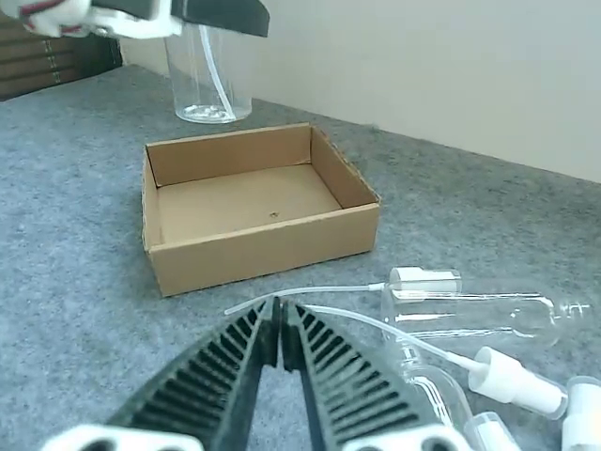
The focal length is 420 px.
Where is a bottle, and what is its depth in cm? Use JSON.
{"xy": [457, 314], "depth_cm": 26.5}
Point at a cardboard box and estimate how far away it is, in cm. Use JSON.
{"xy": [249, 204], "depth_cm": 36.5}
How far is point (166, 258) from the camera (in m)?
0.26
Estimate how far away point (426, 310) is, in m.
0.27
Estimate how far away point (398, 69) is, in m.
0.45
